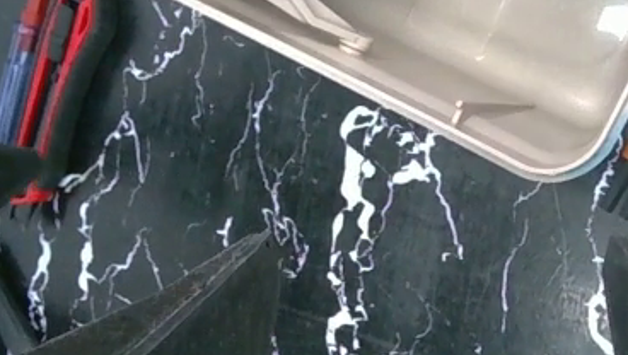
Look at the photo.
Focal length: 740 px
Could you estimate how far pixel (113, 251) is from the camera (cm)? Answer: 45.8
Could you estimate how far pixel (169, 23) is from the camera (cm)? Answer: 42.9
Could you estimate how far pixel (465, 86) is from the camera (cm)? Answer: 29.2
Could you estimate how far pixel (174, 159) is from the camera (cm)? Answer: 43.2
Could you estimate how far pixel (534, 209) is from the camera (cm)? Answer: 32.9
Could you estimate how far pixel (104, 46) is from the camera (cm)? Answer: 44.4
